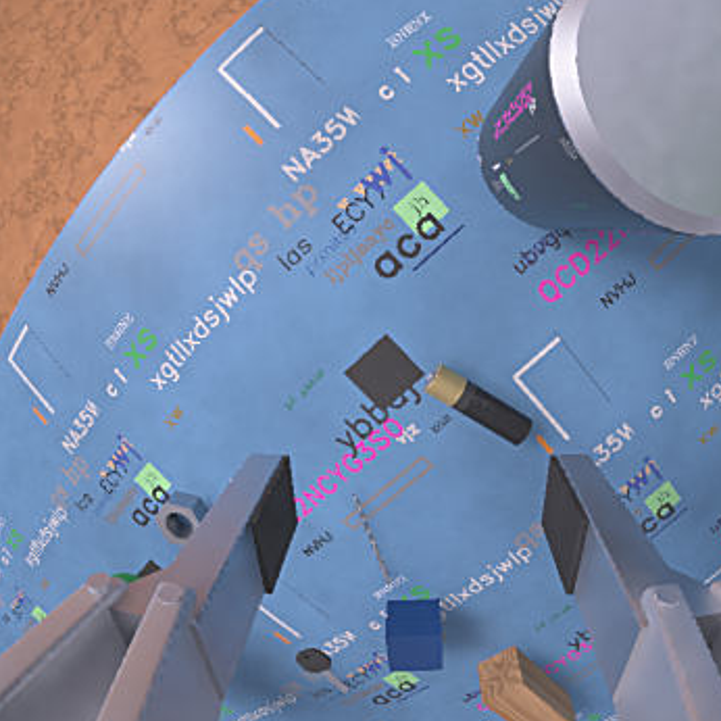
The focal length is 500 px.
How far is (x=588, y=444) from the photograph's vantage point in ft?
0.73

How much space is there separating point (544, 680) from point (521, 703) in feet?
0.10

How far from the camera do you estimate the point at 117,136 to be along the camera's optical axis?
3.529 feet

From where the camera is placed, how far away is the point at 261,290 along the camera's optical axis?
0.22 meters

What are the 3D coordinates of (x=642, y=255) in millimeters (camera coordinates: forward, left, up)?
(197, -126, 49)

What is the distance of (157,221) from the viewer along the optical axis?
0.22 meters

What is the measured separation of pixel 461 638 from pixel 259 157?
10.99 inches

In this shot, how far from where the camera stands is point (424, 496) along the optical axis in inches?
9.36

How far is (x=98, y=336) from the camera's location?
234 millimetres

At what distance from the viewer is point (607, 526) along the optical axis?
0.09m

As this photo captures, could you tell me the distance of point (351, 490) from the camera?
0.789 ft

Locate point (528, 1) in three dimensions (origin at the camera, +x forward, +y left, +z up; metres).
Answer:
(0.174, -0.070, 0.161)

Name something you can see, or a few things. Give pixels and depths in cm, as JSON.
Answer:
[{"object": "battery", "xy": [478, 405], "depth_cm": 20.8}, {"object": "block", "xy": [413, 634], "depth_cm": 22.8}, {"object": "key", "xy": [319, 665], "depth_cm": 27.3}, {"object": "can", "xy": [647, 109], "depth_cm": 7.8}, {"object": "nut", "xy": [173, 521], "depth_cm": 25.1}]
